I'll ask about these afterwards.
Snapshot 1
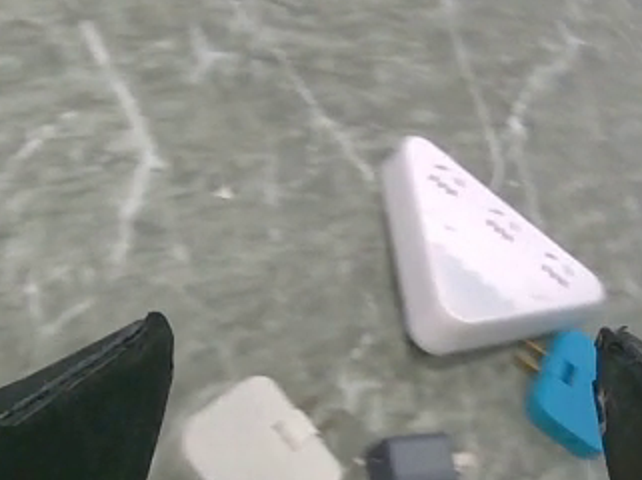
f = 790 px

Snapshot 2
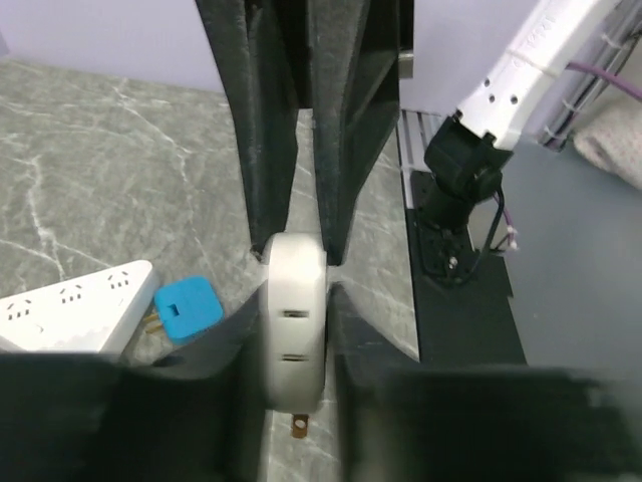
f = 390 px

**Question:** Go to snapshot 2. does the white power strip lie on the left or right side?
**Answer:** left

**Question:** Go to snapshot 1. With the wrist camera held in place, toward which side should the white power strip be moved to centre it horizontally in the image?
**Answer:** left

